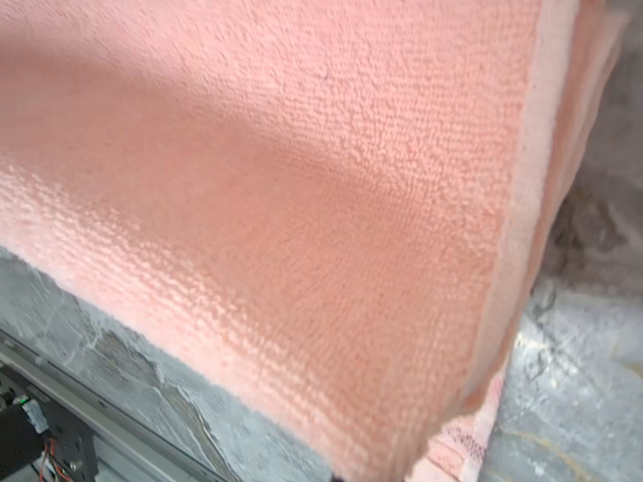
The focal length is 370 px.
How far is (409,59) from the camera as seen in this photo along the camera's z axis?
0.10 metres

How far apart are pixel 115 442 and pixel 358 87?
15.18 inches

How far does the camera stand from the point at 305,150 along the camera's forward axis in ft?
0.37

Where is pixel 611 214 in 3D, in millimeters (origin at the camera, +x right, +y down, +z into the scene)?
(91, -8, 106)

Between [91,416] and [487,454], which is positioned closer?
[487,454]

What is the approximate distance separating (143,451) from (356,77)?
0.35 metres

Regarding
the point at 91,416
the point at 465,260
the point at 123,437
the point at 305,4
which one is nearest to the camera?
the point at 465,260

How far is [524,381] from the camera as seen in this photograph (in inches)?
5.23

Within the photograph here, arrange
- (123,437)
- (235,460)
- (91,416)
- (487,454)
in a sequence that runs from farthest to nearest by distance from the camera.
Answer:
(91,416) > (123,437) > (235,460) > (487,454)

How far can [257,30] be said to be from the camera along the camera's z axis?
12.9 centimetres

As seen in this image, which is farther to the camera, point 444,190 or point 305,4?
point 305,4

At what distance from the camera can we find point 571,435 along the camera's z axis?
0.415 ft

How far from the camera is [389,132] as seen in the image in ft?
0.35

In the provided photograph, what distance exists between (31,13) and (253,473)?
26.0 cm

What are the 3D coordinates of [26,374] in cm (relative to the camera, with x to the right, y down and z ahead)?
(-31.7, 13.8, 44.9)

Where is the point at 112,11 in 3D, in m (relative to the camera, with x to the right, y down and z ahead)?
(-0.085, -0.089, 0.165)

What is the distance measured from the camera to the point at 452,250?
0.09 metres

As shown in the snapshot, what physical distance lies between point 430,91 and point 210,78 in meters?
0.08

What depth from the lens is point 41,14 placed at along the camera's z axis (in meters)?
0.18

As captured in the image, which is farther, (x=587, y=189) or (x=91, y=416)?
(x=91, y=416)

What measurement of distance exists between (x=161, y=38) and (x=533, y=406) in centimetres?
19.3

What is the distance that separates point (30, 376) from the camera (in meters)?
0.44

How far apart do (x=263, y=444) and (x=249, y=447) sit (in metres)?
0.01
